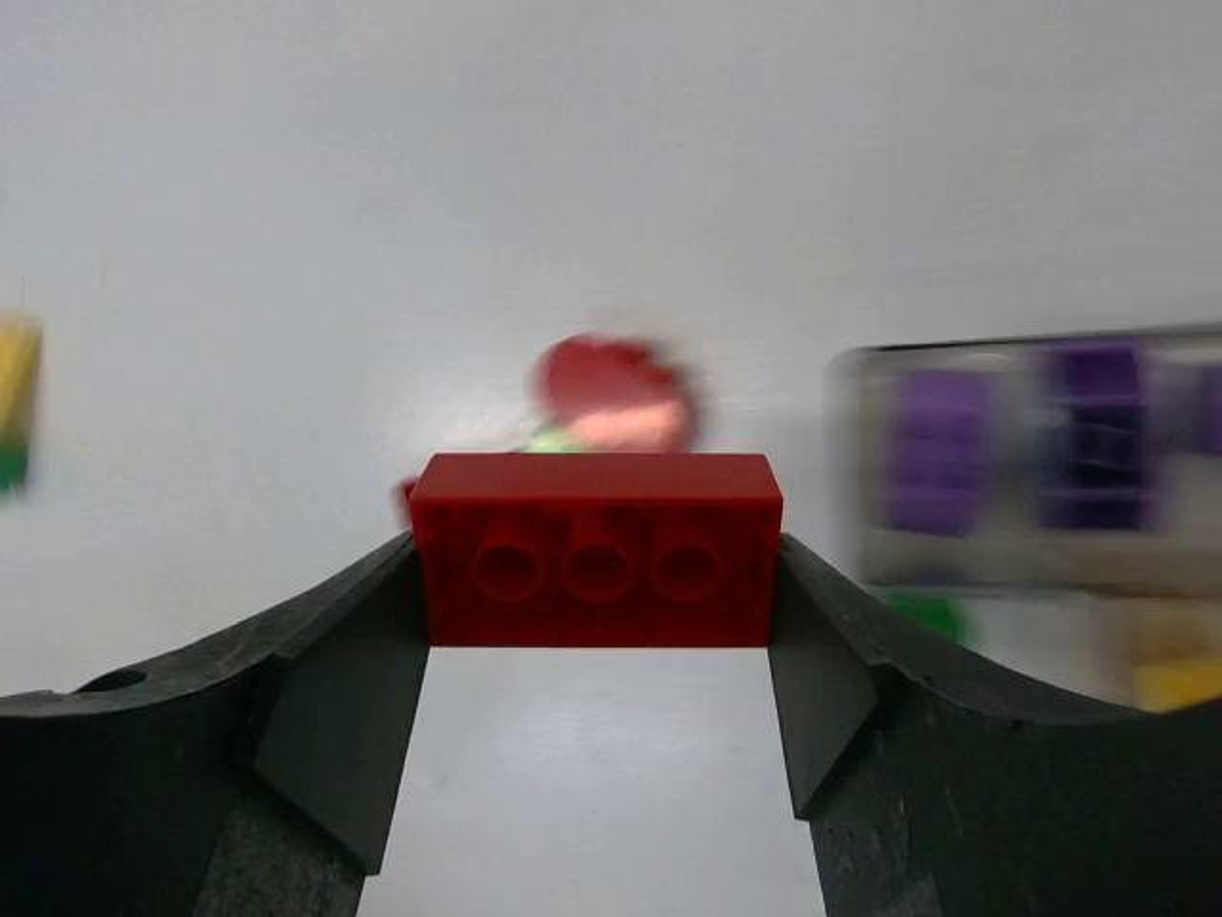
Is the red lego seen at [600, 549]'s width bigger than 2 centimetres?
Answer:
yes
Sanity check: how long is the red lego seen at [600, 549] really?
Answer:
6.2 centimetres
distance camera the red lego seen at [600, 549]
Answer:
12.9 centimetres
